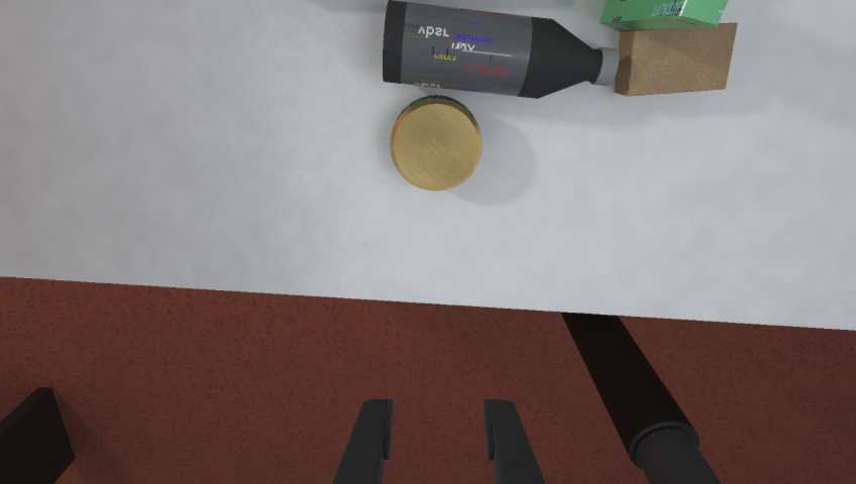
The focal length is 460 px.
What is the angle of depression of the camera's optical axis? 66°.
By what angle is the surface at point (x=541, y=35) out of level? 34°.
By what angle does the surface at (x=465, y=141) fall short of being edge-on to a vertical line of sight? 90°.
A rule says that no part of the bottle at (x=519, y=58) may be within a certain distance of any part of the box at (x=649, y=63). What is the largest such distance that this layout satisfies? 1.4 centimeters.
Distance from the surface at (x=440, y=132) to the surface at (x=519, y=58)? 9.1 centimeters.
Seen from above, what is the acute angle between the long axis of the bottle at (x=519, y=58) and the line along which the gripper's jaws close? 7°.
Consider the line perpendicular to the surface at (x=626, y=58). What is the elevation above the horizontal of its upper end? 1°.
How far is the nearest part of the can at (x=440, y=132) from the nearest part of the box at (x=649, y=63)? 13.0 centimeters.
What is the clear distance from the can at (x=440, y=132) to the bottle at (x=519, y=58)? 0.9 centimeters.
